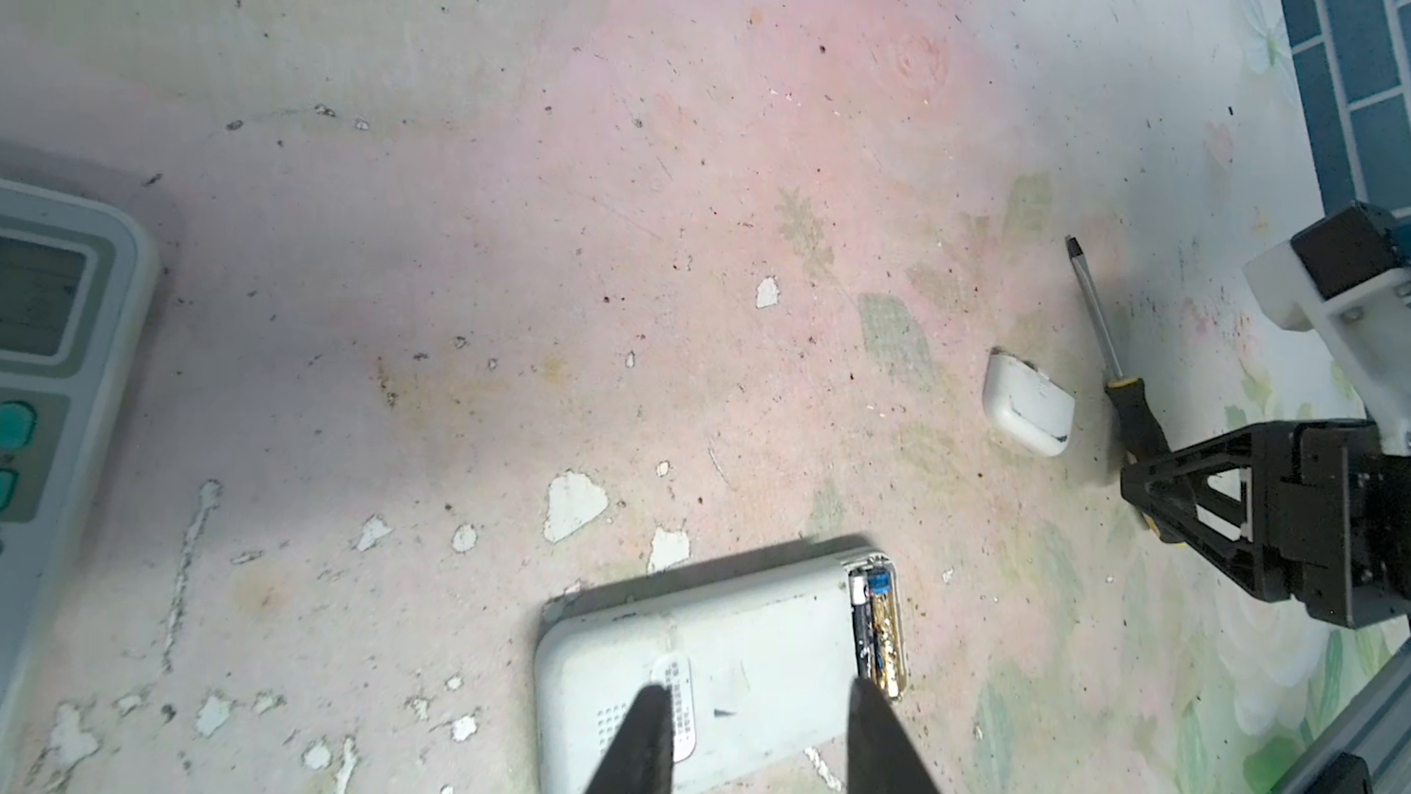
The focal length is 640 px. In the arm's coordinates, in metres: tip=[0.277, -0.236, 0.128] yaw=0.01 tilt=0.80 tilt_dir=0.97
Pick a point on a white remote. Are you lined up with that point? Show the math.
White remote: at (705, 666)
Where the gripper would land if it went straight down: (546, 579)
Gap right in the image ≈ 0.047 m
Gap up in the image ≈ -0.026 m
Image right, in the arm's axes = (cos(yaw), sin(yaw)) = (cos(0.01), sin(0.01)) = (1.000, 0.010)
Image up, in the arm's axes = (-sin(yaw), cos(yaw)) = (-0.010, 1.000)
Move = gap right · image right + gap up · image up = 0.047 · (1.000, 0.010) + (-0.026) · (-0.010, 1.000) = (0.047, -0.026) m
New position = tip + move = (0.277, -0.236) + (0.047, -0.026) = (0.324, -0.262) m
Length of the move = √(0.047² + (-0.026)²) = 0.054 m
Lined up (within 0.02 m)? 0.054 ≥ 0.02, so no
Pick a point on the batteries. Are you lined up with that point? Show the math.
Batteries: at (882, 633)
Where the gripper would land if it went straight down: (546, 579)
Gap right in the image ≈ 0.121 m
Gap up in the image ≈ -0.027 m
Image right, in the arm's axes = (cos(yaw), sin(yaw)) = (cos(0.01), sin(0.01)) = (1.000, 0.010)
Image up, in the arm's axes = (-sin(yaw), cos(yaw)) = (-0.010, 1.000)
Move = gap right · image right + gap up · image up = 0.121 · (1.000, 0.010) + (-0.027) · (-0.010, 1.000) = (0.121, -0.026) m
New position = tip + move = (0.277, -0.236) + (0.121, -0.026) = (0.398, -0.262) m
Length of the move = √(0.121² + (-0.026)²) = 0.124 m
Lined up (within 0.02 m)? 0.124 ≥ 0.02, so no
